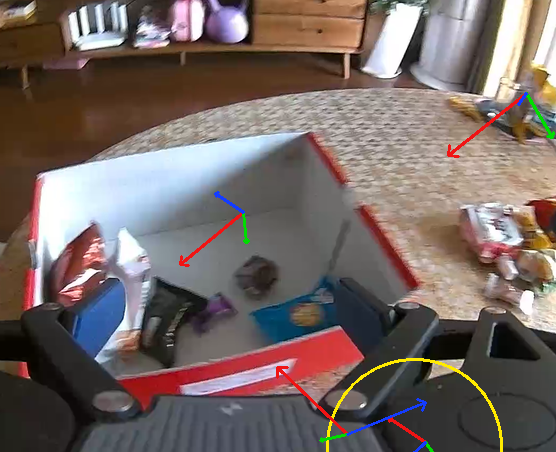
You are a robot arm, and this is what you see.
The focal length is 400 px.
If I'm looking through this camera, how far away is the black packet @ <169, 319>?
12.9 in
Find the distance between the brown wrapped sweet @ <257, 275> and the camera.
14.9 in
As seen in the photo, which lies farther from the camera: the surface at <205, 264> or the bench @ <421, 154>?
the bench @ <421, 154>
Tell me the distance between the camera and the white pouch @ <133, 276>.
13.2 in
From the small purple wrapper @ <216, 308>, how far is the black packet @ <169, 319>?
2.1 in
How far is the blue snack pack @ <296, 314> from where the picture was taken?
13.5 in
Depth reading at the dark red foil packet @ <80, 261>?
10.9 in
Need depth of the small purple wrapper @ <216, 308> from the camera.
14.5 in
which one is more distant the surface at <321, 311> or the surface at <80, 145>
the surface at <80, 145>
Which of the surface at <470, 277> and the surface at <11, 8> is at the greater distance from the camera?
the surface at <11, 8>
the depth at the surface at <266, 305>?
15.1 in
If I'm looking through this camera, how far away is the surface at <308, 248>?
17.3 in
